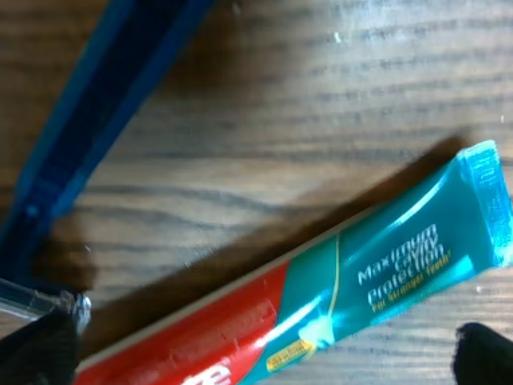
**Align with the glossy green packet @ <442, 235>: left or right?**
Right

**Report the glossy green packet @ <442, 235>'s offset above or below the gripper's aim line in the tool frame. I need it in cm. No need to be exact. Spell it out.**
Two centimetres up

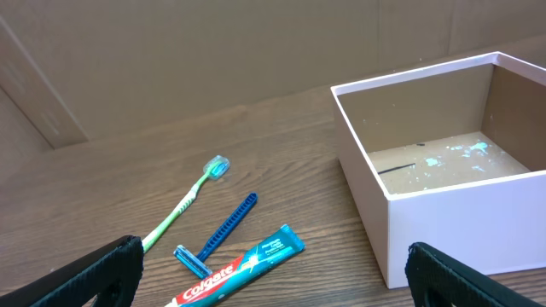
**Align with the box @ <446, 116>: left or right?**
Right

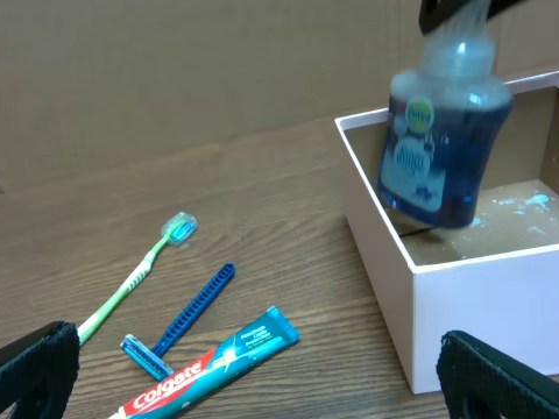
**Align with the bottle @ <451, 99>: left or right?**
Right

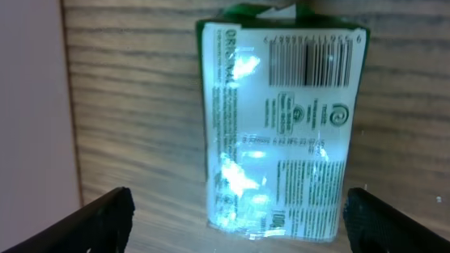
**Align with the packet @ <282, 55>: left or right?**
Right

